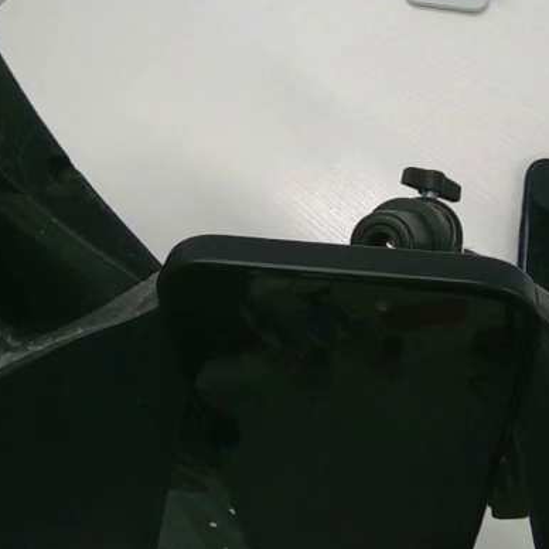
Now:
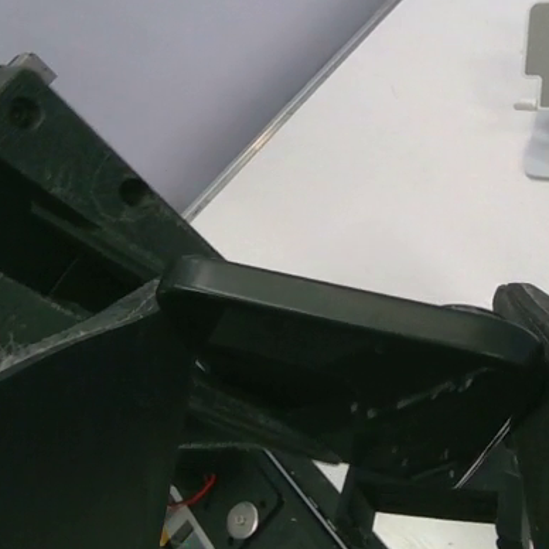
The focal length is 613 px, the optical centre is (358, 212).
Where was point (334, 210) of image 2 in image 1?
[163, 36]
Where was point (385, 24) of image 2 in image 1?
out of view
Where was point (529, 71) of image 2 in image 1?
out of view
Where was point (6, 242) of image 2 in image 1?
moved
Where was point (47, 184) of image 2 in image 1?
moved
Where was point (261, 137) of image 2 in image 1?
out of view
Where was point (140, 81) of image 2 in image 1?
out of view
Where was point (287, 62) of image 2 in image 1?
out of view
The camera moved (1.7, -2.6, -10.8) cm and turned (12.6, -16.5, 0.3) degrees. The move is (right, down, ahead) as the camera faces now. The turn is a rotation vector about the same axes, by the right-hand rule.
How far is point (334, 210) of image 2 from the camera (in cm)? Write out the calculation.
Match in image 1: (163, 36)
Lens distortion: small
Corrected for the turn = (163, 36) rotated by (-12.6, 16.5, -0.3) degrees = (349, 181)
Shift in y = 181 − 210 = -29 px
Pixels from centre = 181 − 212 = -31 px
Depth = (focal length × move down − pixels from centre × move ahead) / shift = (613 × (-2.6) − (-31) × (-10.8)) / (-29) = (-1593.8 − 334.8) / (-29) = -1928.6 / (-29) = 66.5 cm
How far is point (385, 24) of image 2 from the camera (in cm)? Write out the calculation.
Match in image 1: out of view, so can't triangulate
Depth by eye ≈ 77.2 cm
